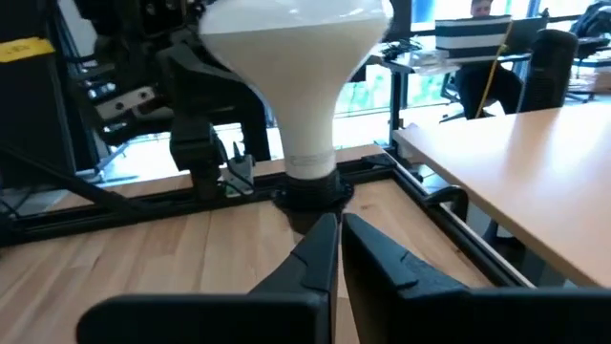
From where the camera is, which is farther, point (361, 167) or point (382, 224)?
point (361, 167)

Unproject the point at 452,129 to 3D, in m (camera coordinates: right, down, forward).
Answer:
(0.421, -0.128, 0.916)

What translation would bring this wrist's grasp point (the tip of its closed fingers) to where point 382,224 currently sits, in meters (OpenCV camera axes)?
(0.106, 0.066, 0.398)

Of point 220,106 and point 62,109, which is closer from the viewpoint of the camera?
point 220,106

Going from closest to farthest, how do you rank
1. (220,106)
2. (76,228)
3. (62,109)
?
(220,106)
(76,228)
(62,109)

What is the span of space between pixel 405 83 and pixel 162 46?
7.990 feet

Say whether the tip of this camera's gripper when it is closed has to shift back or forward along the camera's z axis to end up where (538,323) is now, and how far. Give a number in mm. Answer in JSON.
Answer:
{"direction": "back", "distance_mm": 74}

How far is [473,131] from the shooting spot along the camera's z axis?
2.909 ft

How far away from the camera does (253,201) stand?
59.9 centimetres

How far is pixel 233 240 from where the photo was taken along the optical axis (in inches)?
19.73

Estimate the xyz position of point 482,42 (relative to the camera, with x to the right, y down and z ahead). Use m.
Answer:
(1.065, -0.808, 1.906)

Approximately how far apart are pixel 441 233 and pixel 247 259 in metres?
0.30

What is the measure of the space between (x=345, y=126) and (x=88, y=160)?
7.412 ft

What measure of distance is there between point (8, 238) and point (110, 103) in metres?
0.51

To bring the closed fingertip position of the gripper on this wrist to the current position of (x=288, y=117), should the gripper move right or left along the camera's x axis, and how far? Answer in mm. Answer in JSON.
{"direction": "left", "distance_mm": 21}

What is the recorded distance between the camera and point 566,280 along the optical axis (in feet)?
1.36

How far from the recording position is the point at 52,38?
220.0cm

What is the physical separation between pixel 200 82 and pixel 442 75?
10.413 feet

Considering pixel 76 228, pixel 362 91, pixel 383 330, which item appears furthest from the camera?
pixel 362 91

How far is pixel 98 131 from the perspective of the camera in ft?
0.71

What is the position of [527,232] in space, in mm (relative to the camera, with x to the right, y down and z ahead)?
(339, 94, 481)

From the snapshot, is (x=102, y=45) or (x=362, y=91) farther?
(x=362, y=91)

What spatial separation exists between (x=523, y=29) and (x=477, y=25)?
0.35 metres

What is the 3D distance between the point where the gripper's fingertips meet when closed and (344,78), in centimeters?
7.3

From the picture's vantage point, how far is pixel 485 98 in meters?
2.19

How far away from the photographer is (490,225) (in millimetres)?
570

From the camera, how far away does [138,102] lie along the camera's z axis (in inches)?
9.35
